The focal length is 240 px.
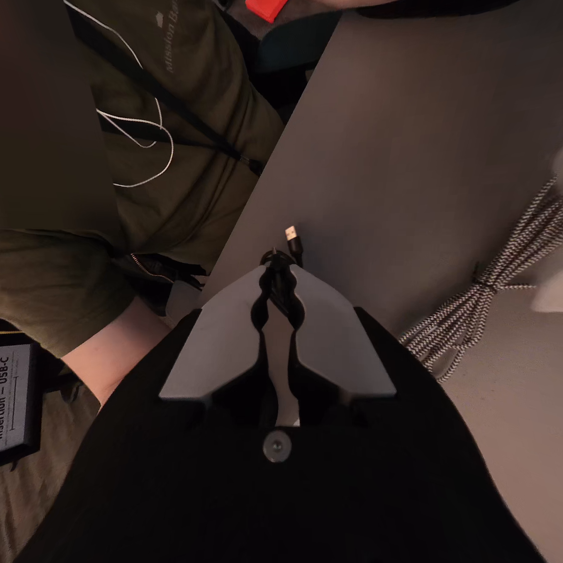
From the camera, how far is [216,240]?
0.412 meters

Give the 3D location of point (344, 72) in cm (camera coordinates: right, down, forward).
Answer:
(7.0, -23.3, 26.3)

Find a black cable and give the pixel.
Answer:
[275,284]

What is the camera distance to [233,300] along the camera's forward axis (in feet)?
0.327

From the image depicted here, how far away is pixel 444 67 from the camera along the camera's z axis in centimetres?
21.4

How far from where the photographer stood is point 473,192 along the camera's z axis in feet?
0.630

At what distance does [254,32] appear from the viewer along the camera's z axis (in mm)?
1386

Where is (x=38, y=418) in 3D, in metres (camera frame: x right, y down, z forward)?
(-0.518, 0.293, 0.503)

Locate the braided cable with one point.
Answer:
(475,304)

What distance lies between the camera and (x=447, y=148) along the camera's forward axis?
0.674ft

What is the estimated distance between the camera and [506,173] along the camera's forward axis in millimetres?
183

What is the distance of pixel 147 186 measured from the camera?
0.287m

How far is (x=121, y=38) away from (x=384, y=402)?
35.8 cm

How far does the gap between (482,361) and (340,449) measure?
19.0 centimetres

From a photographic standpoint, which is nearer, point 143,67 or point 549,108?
point 549,108

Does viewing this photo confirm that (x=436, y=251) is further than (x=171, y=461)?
Yes

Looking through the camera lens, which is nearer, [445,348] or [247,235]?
[445,348]

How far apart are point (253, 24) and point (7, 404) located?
6.661 ft

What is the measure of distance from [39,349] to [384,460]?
0.749m
